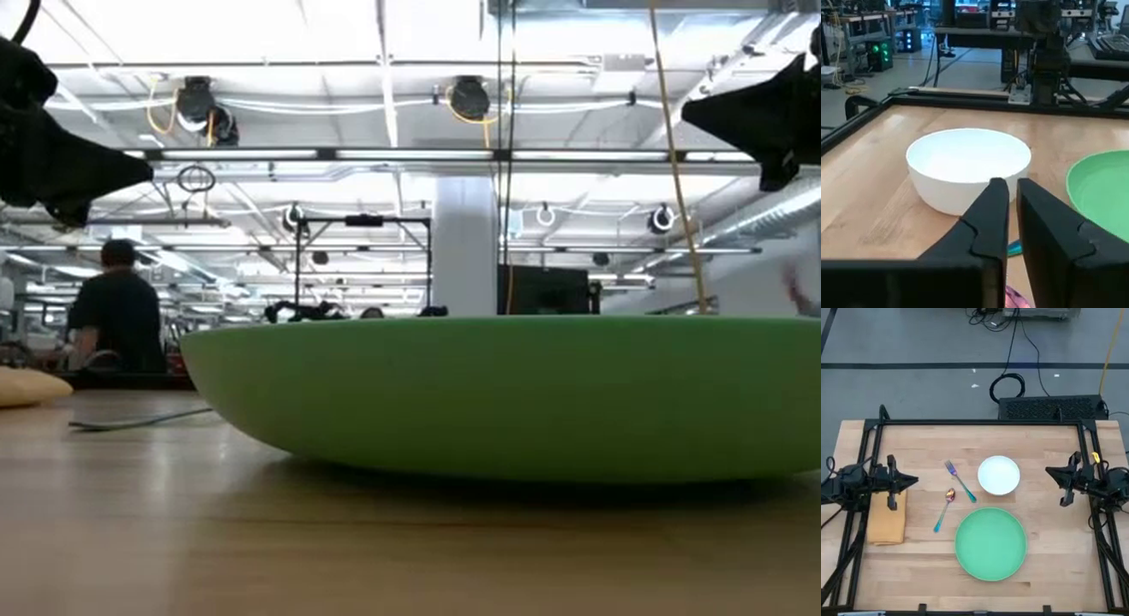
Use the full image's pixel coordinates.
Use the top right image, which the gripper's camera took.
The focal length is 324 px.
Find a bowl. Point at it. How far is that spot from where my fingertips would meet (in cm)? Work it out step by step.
Where the fingertips would meet: pixel (1013, 194), depth ≈ 11.0 cm
Bowl: pixel (967, 164), depth ≈ 47.5 cm
Forward = object depth - fingertip depth = 47.5 - 11.0 = 36.5 cm
Right of the fingertips ≈ -3.4 cm
Down from the fingertips ≈ 2.0 cm
Straight-line distance = √(forward² + right² + down²) = √(36.5² + (-3.4)² + 2.0²) = 36.7 cm
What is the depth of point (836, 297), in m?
0.036
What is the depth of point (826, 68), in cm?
444.8
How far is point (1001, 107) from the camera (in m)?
0.770
